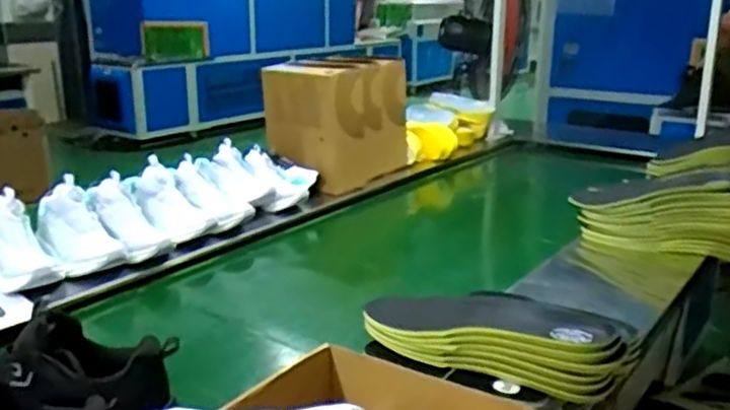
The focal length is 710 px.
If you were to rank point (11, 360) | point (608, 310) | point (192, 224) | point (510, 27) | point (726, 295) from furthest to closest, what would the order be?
point (726, 295), point (510, 27), point (192, 224), point (608, 310), point (11, 360)

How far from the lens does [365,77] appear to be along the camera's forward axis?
1.651 metres

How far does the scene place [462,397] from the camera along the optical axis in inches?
28.65

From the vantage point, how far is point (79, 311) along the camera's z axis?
3.804ft

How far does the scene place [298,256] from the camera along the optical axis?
4.886ft

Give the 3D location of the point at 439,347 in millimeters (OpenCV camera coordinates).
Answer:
(79, 151, 748)

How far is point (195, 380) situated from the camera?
96.7 centimetres

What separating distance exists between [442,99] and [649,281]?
1.008 meters

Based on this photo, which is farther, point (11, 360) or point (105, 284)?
point (105, 284)

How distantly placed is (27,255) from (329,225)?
0.645 metres

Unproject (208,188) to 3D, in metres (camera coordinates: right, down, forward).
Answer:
(-0.320, -0.034, 1.441)

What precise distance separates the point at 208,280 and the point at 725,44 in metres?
1.961

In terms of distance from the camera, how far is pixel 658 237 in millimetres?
1306

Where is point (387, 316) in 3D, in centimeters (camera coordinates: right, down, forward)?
(2.7, 13.1, 83.5)

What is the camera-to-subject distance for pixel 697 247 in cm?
127.8

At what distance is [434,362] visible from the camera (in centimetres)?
75.4

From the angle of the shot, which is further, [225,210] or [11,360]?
[225,210]

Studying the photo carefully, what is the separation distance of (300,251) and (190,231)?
0.268 m

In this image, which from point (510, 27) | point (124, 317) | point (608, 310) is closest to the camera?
point (608, 310)

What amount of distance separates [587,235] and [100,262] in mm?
889

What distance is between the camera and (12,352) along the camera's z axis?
764 millimetres

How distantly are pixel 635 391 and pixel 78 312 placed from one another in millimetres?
1281

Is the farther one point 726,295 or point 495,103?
point 726,295
